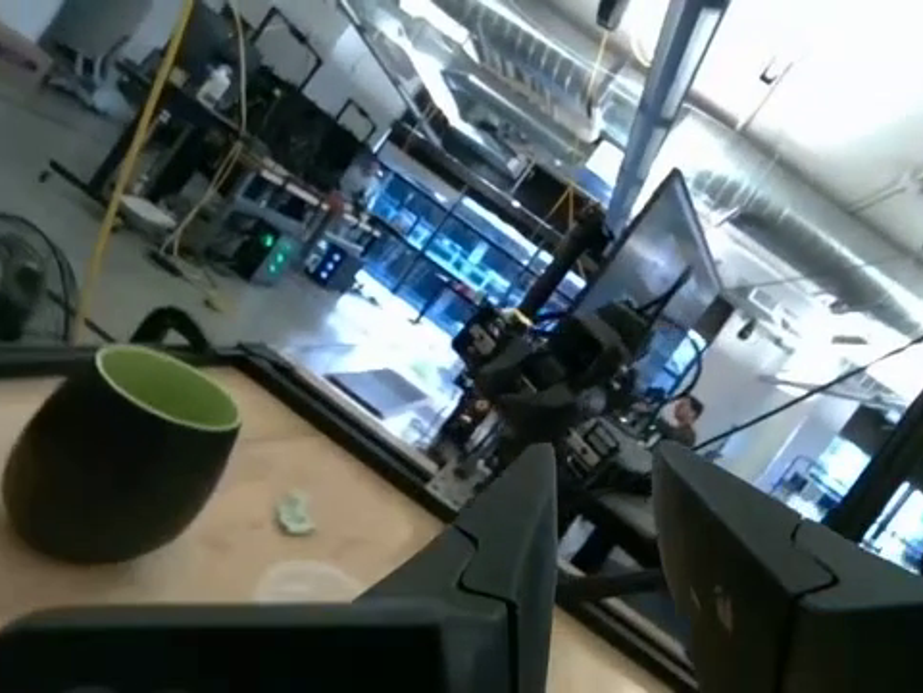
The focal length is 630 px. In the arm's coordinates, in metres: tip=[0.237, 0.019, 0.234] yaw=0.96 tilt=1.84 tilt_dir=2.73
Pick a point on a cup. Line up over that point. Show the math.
Cup: pixel (124, 445)
Where the gripper would land: below the image
Offset right in the image: about -0.170 m
Offset up in the image: about 0.214 m
Image right, in the arm's axes = (cos(yaw), sin(yaw)) = (cos(0.96), sin(0.96)) = (0.574, 0.819)
Image up, in the arm's axes = (-sin(yaw), cos(yaw)) = (-0.819, 0.574)
Move = offset right * image right + offset up * image up = -0.170 * (0.574, 0.819) + 0.214 * (-0.819, 0.574) = (-0.273, -0.016) m
Goal = tip + move = (0.237, 0.019) + (-0.273, -0.016) = (-0.036, 0.003) m
Length of the move = sqrt((-0.273)^2 + (-0.016)^2) = 0.273 m
Already lined up (within 0.02 m)? 0.273 >= 0.02, so no
